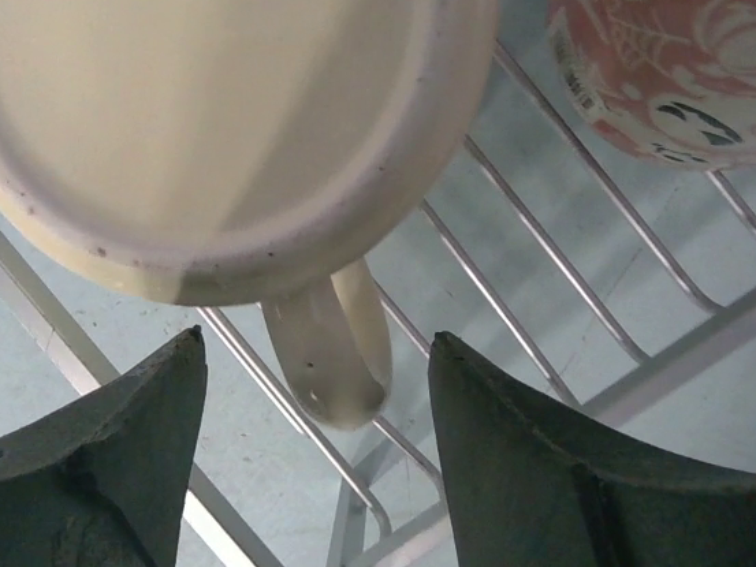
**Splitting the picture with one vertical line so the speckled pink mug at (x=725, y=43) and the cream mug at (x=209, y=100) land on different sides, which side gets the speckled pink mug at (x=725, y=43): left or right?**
Right.

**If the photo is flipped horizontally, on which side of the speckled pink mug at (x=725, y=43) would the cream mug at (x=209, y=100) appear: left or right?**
Right.

